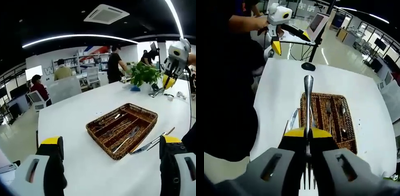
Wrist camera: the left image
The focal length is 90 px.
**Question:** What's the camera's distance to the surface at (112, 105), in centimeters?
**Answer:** Roughly 70.7cm.

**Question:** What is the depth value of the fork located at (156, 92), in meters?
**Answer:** Estimated at 0.766m.

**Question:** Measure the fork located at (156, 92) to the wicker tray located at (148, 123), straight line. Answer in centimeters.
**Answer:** That's roughly 55.7cm.

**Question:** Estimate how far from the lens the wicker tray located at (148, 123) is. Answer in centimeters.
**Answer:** Around 38.6cm.

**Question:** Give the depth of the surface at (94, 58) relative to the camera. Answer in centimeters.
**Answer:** Around 372.9cm.

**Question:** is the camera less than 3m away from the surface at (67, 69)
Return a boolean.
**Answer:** True

